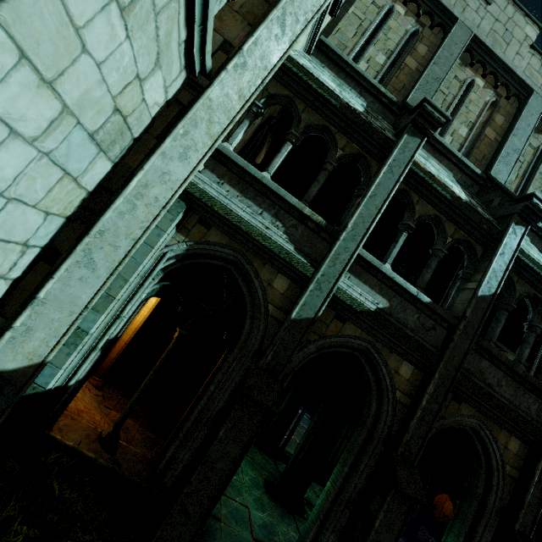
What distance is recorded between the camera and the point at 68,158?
264 cm

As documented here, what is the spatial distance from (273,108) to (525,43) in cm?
819

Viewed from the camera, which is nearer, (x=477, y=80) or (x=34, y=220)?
(x=34, y=220)

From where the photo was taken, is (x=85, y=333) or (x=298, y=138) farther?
(x=298, y=138)

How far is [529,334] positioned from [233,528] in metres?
8.11

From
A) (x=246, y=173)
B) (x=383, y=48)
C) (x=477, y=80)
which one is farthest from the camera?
(x=477, y=80)

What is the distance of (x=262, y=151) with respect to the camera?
11.0 metres

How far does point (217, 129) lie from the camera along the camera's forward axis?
3.83m

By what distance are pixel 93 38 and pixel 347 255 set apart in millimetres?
4510

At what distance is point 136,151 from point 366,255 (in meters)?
4.30

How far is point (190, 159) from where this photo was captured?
12.2 ft

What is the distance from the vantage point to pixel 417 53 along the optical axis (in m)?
7.87

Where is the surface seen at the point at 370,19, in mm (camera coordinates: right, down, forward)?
(2797, -7058, 7617)

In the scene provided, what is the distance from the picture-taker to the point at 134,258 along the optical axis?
4.57m

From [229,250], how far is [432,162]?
5.96 metres

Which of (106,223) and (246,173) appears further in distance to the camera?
(246,173)

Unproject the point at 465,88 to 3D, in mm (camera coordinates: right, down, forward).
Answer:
(6034, -5666, 8414)

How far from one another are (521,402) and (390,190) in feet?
18.6

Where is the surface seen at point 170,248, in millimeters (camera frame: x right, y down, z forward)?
(-1794, -401, 4844)

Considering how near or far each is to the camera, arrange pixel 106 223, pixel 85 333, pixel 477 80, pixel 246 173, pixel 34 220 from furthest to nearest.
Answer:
pixel 477 80, pixel 246 173, pixel 85 333, pixel 106 223, pixel 34 220

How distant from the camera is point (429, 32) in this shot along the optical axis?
315 inches

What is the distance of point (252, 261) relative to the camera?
5125mm

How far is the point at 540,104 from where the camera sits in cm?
837
